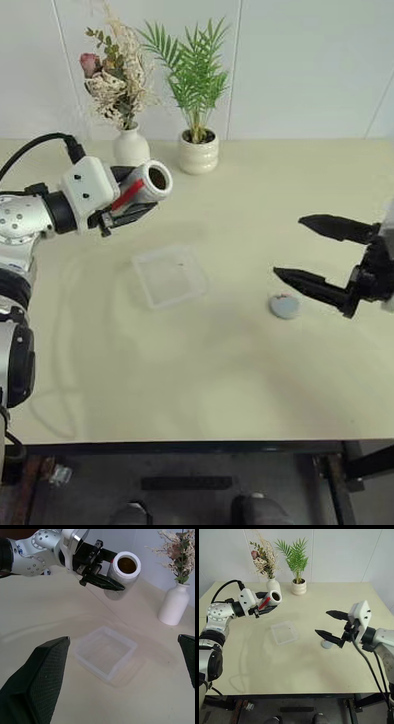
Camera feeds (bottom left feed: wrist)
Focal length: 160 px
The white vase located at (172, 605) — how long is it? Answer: 14.0 centimeters
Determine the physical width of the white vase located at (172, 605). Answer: 7.6 centimeters
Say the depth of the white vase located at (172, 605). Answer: 53.4 centimeters
